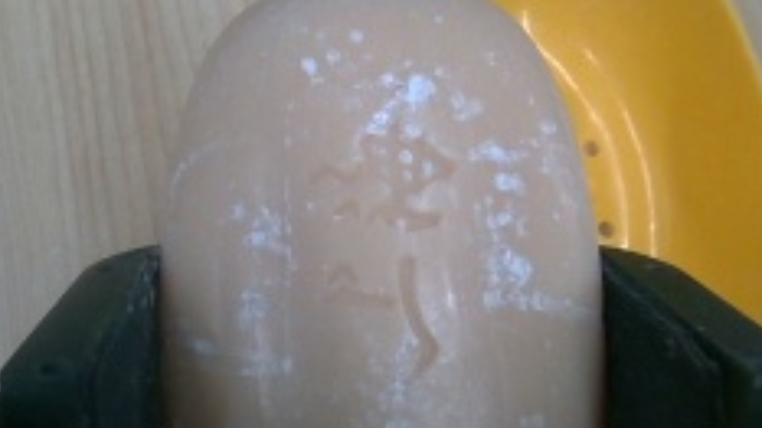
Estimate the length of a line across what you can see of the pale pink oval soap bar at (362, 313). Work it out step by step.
True size ≈ 5.2 cm
Opposite edges: (165, 313), (600, 313)
Size in pixels = 600 - 165 = 435 px
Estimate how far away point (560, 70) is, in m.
0.165
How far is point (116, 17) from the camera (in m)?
0.197
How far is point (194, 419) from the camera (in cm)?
8.2
